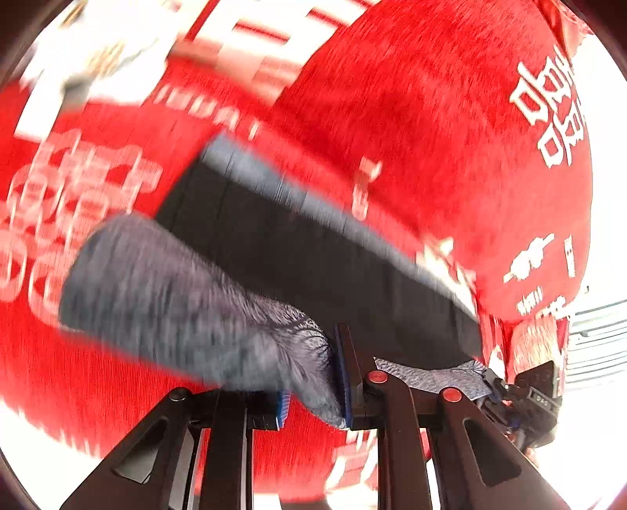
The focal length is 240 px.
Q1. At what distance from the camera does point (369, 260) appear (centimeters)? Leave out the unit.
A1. 33

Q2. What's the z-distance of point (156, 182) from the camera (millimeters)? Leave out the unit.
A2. 193

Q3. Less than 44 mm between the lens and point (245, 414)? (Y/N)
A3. N.

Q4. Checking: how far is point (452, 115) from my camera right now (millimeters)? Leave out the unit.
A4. 266

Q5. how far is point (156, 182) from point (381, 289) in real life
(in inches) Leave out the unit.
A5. 12

